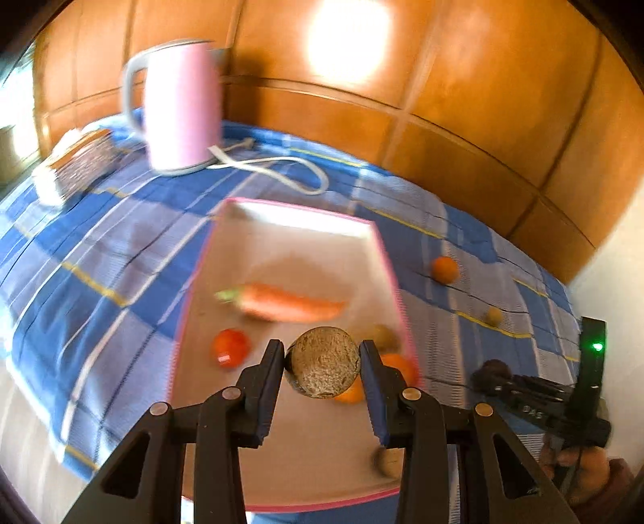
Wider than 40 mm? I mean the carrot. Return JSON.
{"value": false}
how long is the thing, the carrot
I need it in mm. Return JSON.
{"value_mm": 105}
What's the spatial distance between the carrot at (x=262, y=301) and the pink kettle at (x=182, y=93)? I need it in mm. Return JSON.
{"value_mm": 351}
